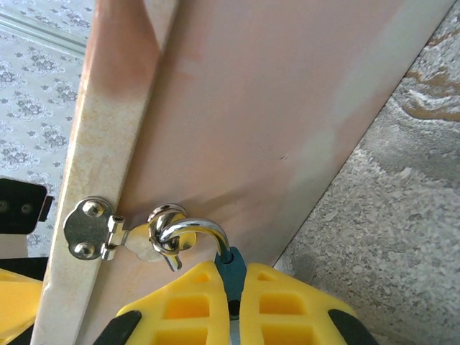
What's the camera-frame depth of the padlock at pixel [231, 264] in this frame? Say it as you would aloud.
Nine centimetres.
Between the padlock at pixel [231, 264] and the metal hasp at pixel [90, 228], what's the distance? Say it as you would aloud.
Four centimetres.
